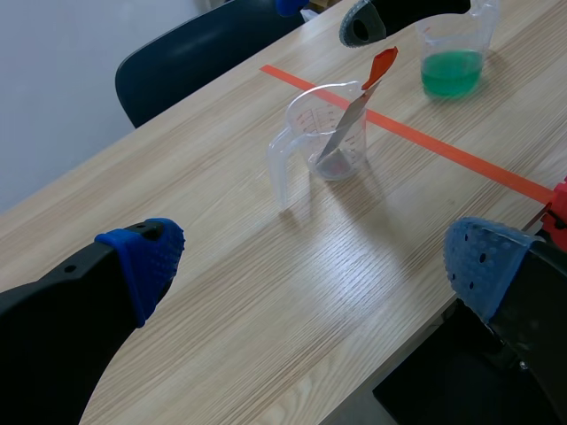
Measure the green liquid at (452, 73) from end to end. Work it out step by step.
Real size ≈ 7.2 cm
Edges: (422, 73), (480, 73)
Size in the image = 480 - 422 = 58 px
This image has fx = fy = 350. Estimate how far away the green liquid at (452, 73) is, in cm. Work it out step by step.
Distance from the camera = focal length * real size / size in the image = 350 * 7.2 / 58 = 43.4 cm
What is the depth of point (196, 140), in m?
0.57
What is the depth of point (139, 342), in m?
0.36
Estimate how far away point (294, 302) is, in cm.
34.4
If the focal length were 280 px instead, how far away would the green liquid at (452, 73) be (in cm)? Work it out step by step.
Distance from the camera = focal length * real size / size in the image = 280 * 7.2 / 58 = 34.8 cm
